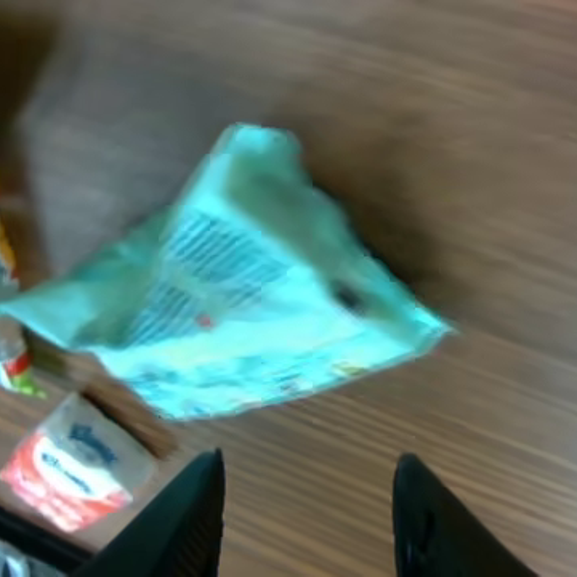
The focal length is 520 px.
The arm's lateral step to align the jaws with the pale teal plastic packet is 17 mm to the left.
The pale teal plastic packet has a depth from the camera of 126 mm.
